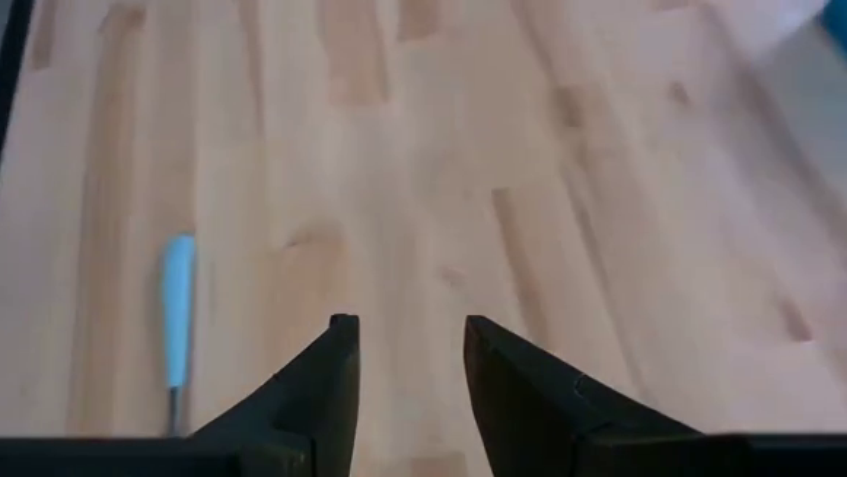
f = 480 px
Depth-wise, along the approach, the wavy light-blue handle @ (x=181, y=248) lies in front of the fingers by 16.5 cm.
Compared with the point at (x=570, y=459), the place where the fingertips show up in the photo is higher.
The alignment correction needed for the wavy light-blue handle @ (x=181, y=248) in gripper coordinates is 12.5 cm left and 3.7 cm down.
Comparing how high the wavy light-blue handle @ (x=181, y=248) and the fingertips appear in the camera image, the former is higher.
